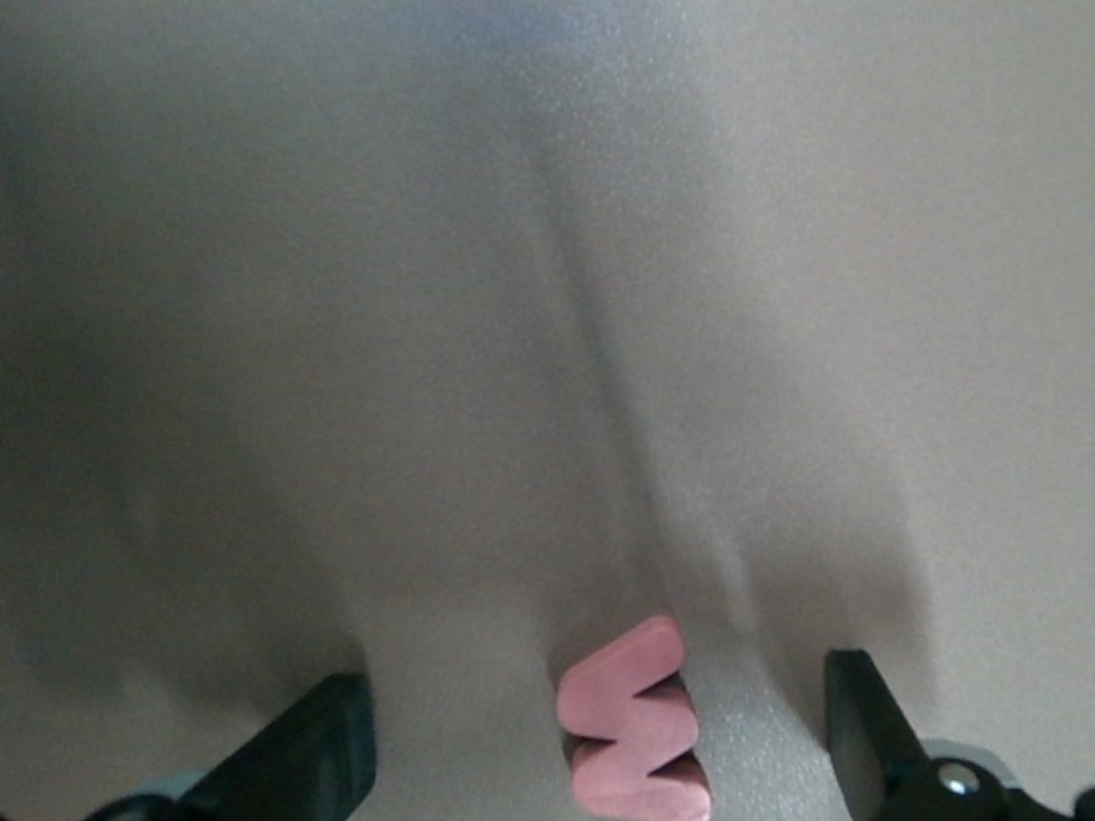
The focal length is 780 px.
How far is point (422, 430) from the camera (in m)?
0.142
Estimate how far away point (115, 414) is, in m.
0.139
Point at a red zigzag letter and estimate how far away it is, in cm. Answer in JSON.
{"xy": [638, 777], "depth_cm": 13.4}
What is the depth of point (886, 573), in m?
0.147
